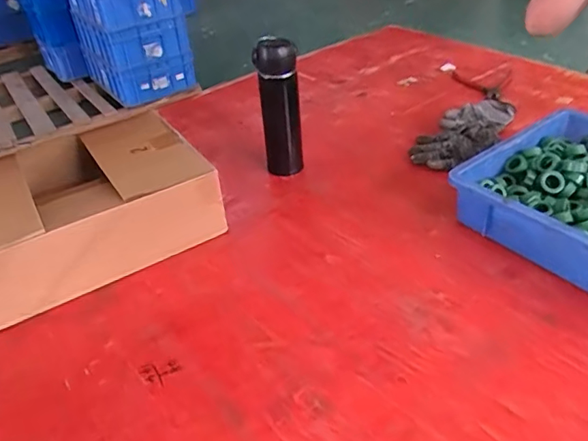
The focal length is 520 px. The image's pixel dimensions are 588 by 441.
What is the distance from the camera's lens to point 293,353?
570 millimetres

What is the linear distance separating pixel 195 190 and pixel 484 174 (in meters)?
0.39

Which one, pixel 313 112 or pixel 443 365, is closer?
pixel 443 365

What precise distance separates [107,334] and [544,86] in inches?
37.76

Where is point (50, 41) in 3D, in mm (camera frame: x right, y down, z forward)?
(-1182, -865, 2518)

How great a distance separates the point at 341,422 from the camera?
50.3 cm

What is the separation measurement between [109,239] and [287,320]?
243 mm

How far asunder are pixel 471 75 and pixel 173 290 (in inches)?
31.92

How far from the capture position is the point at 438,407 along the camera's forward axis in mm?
506

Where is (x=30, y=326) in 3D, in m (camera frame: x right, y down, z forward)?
(-0.317, 0.127, 0.629)

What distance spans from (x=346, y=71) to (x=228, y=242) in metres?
0.63

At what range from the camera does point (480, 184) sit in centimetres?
68.9

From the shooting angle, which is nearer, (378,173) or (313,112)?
(378,173)

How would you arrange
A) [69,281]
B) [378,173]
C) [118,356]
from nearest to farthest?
[118,356] → [69,281] → [378,173]

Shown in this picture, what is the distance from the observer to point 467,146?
0.87m

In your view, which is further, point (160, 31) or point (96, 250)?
point (160, 31)

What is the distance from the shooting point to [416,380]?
53.3 cm

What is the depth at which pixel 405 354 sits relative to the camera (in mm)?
560

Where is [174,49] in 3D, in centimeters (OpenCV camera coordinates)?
(-60.3, -86.0, 260.9)

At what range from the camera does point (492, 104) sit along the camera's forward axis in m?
0.97

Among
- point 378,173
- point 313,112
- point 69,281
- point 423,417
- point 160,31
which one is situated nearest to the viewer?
point 423,417

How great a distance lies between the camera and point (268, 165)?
858mm

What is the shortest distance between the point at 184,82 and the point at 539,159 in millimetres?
2260
